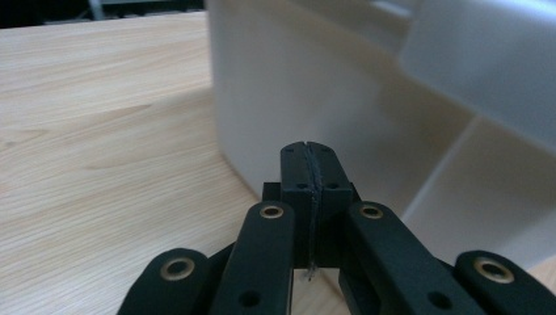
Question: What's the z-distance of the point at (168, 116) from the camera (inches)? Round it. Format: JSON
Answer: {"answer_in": 9}

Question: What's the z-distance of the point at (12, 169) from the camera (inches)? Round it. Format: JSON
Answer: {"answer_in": 7}

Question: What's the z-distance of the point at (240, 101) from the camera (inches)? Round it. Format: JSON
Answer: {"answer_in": 6}

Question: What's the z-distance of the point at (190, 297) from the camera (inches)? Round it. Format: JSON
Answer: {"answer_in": 2}

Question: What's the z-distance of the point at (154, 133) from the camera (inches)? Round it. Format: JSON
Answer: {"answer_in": 8}

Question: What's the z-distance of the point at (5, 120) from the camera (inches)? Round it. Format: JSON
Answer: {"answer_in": 8}

